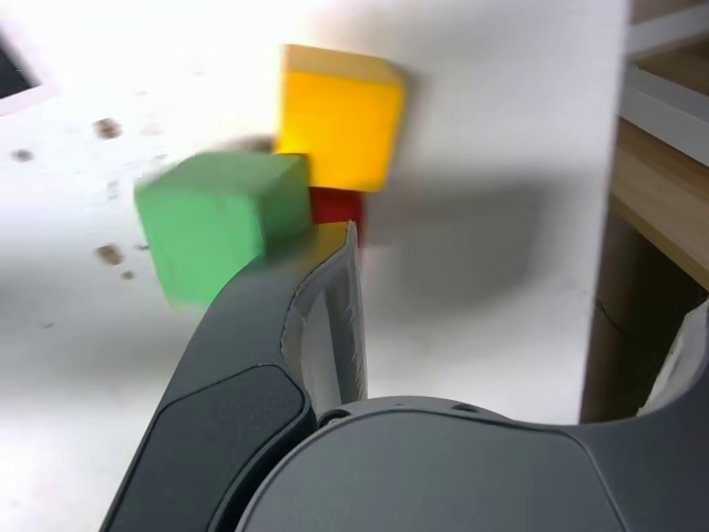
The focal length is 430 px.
**How far is the yellow cube at pixel (338, 115) from me, looking through this camera?**
About 14.5 centimeters.

**Looking at this photo, what's the depth of the point at (490, 399)?**
About 33.1 centimeters.

**Give me the range from the camera to the point at (44, 340).**
About 24.4 centimeters.

**Let me know the depth of the red cube at pixel (336, 207).**
About 16.8 centimeters.

